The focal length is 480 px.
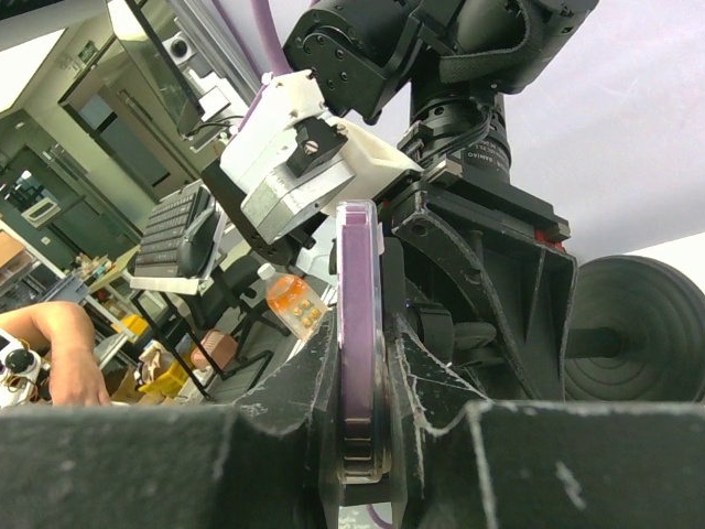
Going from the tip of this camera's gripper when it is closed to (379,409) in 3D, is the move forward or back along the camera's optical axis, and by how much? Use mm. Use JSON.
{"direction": "back", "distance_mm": 39}

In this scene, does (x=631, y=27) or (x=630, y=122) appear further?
(x=630, y=122)

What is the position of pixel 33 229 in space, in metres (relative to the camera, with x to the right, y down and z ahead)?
(-3.222, -0.351, 4.913)

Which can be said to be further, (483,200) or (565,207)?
(565,207)

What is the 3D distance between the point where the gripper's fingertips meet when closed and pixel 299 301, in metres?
0.767

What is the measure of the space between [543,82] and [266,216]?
52.9 centimetres

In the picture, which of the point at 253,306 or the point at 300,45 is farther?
the point at 253,306

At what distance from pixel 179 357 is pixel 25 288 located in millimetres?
1214

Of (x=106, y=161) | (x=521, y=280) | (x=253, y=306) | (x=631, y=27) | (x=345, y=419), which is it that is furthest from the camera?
(x=106, y=161)

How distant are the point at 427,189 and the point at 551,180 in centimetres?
55.4

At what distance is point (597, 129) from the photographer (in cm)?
61.7

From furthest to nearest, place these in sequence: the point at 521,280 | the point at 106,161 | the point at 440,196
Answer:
the point at 106,161 > the point at 521,280 > the point at 440,196

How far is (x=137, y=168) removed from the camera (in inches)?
200.81

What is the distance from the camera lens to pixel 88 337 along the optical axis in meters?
0.950

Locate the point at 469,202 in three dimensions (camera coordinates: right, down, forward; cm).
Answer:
(5.3, -2.8, 21.3)

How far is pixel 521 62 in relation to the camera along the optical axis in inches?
8.85

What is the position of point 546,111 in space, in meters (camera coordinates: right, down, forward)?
(0.261, -0.204, 0.626)

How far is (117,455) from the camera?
3.3 centimetres

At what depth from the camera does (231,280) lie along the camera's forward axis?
302.0cm

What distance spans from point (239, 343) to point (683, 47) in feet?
9.789

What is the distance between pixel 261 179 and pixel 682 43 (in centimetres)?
56.4

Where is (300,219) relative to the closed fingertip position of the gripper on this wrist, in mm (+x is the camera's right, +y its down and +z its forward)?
(-27, -37, 63)

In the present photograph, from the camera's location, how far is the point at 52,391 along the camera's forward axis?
0.823m

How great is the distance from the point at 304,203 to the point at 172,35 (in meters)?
0.647

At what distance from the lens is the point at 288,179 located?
0.197m

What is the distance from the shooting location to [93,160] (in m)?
4.963

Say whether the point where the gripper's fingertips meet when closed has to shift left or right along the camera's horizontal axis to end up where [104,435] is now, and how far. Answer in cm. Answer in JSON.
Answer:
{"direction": "left", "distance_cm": 2.2}
